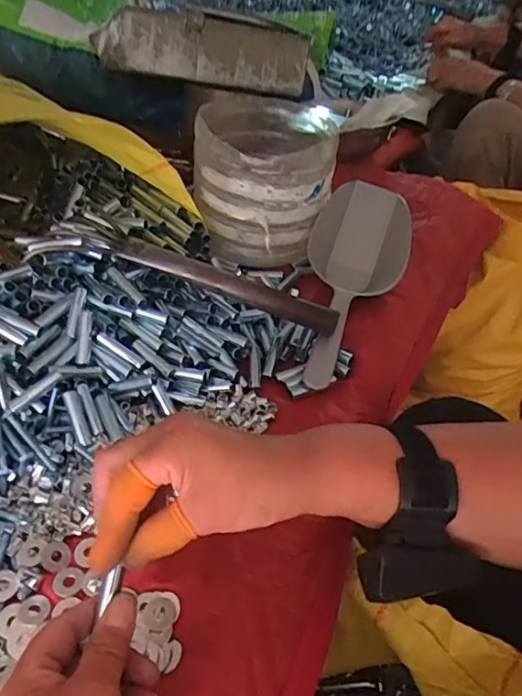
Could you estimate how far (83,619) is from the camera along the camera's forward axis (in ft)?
0.973

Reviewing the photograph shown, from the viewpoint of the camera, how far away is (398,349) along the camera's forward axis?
566 millimetres

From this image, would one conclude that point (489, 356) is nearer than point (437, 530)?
No

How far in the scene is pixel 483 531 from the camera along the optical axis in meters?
0.325

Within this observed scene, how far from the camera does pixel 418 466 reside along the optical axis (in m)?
0.317

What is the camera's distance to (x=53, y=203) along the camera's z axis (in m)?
0.627

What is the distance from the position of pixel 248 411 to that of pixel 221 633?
18.4 centimetres

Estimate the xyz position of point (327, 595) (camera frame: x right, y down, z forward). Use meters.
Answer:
(0.046, 0.173, 0.371)

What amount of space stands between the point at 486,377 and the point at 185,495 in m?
0.722

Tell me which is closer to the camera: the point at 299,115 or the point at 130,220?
the point at 130,220

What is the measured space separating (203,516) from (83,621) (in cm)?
9.1

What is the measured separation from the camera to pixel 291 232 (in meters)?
0.587

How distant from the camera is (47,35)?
772 mm

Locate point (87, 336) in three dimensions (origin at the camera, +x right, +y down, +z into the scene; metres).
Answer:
(-0.153, -0.010, 0.466)

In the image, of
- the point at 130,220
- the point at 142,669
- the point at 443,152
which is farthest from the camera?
the point at 443,152

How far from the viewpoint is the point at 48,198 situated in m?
0.625

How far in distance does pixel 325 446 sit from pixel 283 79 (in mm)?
541

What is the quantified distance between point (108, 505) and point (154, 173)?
371 mm

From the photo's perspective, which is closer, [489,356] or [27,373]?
[27,373]

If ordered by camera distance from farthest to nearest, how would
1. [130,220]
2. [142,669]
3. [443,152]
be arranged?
[443,152] → [130,220] → [142,669]

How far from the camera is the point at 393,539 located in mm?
318

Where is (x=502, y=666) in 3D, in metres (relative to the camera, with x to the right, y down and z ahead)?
(0.168, 0.222, 0.369)

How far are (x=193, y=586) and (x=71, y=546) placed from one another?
100 mm
